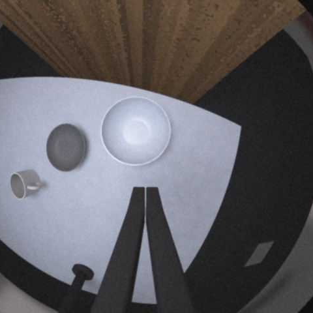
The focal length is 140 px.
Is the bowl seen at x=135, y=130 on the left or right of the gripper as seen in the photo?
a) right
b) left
b) left

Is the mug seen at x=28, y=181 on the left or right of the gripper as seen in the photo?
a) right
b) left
b) left

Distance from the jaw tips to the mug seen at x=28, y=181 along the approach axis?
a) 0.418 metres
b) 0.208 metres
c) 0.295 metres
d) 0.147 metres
d) 0.147 metres

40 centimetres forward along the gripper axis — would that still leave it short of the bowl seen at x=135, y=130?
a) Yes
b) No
b) No

